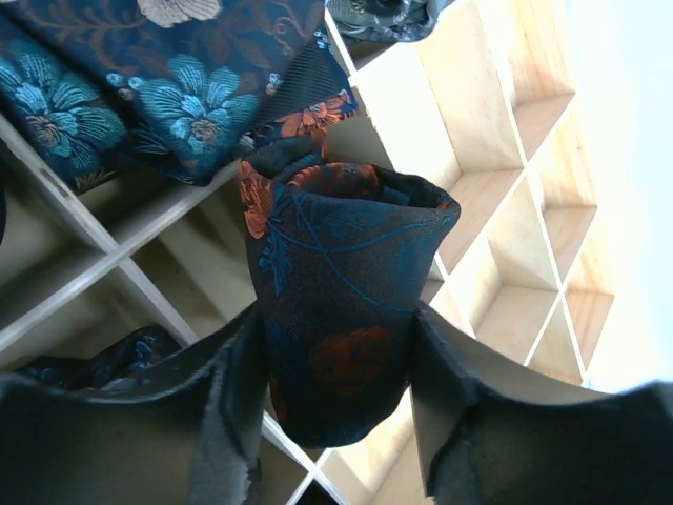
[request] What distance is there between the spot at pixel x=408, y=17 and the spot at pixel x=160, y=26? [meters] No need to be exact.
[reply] It comes to 0.12 m.
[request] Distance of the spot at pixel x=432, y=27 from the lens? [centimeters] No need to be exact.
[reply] Around 17 cm.
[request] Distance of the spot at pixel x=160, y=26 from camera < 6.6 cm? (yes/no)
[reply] No.
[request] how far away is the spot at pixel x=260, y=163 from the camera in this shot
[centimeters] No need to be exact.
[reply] 12 cm from the camera.
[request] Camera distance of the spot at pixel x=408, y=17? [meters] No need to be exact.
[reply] Around 0.17 m.
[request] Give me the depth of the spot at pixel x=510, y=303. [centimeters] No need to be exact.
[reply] Somewhere near 33 cm.
